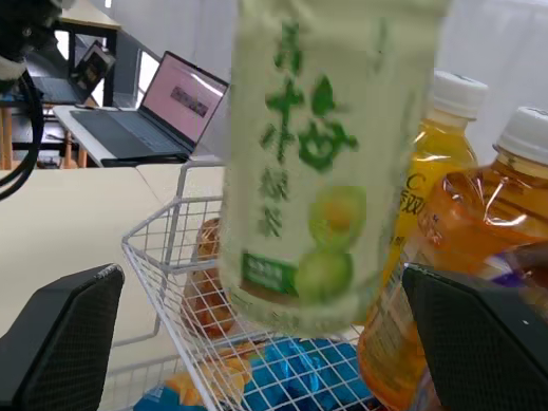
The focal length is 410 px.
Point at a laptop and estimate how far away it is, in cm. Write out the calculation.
Location: (164, 131)
Edge pixels: (108, 149), (218, 78)
Size in pixels = √((218 - 108)² + (149 - 78)²) = 131 px
Real size ≈ 36.0 cm
Depth = focal length · real size / size in pixels = 410 · 36.0 / 131 = 112.7 cm
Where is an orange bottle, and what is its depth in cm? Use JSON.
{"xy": [488, 210], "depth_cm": 15.5}
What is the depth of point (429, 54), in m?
0.105
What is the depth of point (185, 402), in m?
0.285
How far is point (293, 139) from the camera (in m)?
0.113
